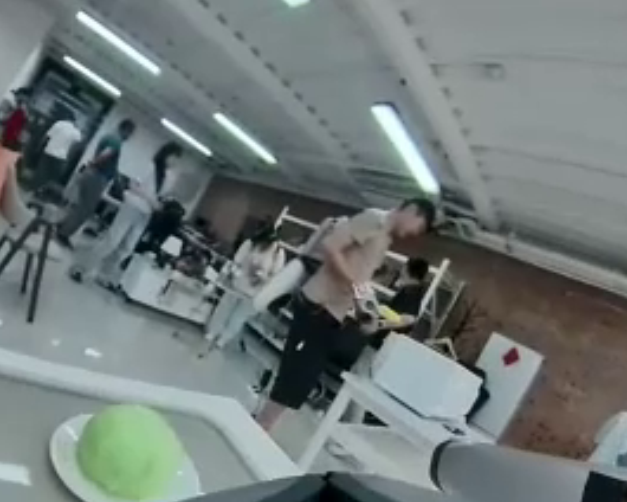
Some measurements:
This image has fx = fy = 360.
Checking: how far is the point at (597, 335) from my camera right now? 2.911 metres
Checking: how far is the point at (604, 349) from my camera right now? 2.811 metres
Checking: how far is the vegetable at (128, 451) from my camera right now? 0.259 metres
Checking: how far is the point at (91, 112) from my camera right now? 5.022 metres
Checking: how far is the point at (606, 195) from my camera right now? 2.519 metres
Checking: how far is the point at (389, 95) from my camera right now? 3.207 metres
